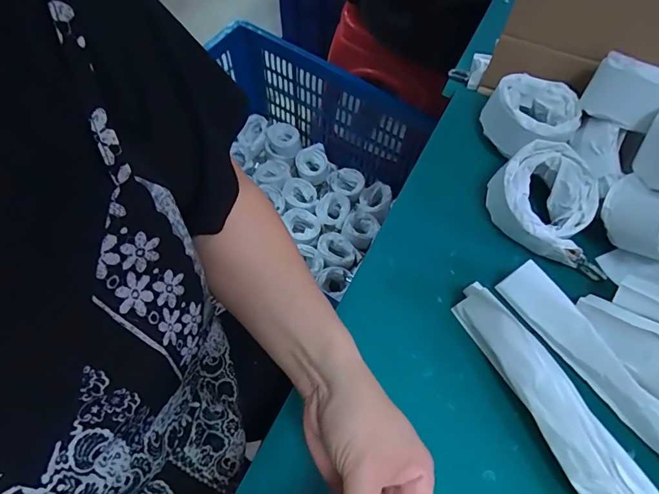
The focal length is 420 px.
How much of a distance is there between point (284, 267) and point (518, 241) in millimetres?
246

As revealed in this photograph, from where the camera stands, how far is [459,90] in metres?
0.548

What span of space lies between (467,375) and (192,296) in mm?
249

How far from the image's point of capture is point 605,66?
1.325 ft

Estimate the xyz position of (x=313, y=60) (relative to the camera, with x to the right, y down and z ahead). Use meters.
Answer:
(-0.039, -0.450, 1.023)

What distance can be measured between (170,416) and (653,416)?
38.0cm

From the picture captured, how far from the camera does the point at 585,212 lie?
0.397m

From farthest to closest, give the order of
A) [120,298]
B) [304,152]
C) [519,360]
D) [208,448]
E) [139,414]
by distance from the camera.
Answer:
[304,152]
[208,448]
[519,360]
[139,414]
[120,298]

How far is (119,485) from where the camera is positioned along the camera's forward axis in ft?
0.872

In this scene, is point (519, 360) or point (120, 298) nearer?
point (120, 298)

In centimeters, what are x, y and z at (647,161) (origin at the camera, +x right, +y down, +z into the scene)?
(28.3, -7.6, 37.8)

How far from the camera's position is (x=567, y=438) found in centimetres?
32.7

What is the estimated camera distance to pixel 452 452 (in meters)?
0.354

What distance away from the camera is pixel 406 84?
3.304ft

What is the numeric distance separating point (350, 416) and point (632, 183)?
0.339 metres

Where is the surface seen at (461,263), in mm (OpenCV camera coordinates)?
(131, 16, 424)

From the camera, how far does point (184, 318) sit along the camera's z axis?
11.47 inches

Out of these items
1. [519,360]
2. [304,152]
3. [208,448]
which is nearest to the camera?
[519,360]

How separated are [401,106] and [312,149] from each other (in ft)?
1.233

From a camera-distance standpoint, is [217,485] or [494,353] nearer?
[494,353]

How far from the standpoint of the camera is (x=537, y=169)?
429mm

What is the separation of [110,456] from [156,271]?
120mm

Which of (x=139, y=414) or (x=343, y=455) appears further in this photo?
(x=139, y=414)
